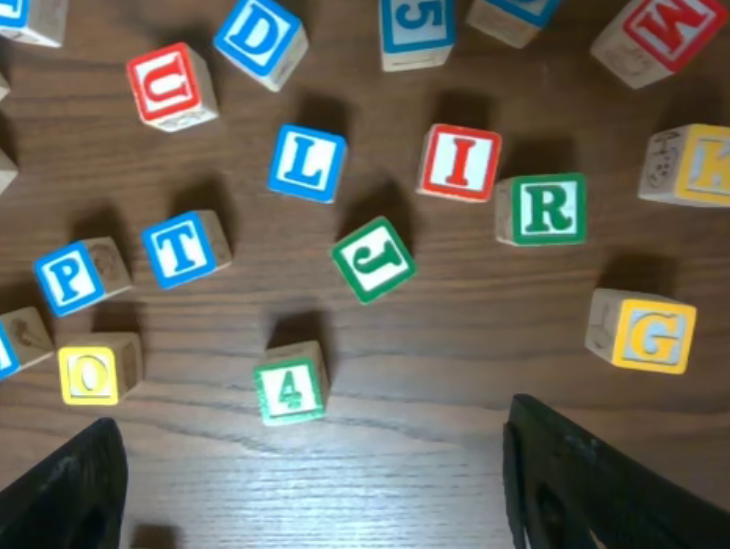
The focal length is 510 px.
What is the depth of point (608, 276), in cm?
24.4
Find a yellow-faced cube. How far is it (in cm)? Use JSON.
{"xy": [102, 355], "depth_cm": 25.1}
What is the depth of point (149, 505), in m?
0.291
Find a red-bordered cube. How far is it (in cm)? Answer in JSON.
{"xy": [459, 148], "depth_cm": 21.9}
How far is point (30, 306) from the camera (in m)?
0.286
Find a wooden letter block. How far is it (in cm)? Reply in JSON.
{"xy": [641, 323], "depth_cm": 21.6}
